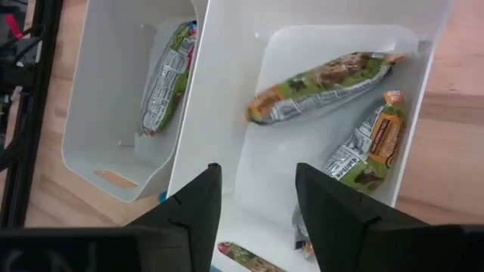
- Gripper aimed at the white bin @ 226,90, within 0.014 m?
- no
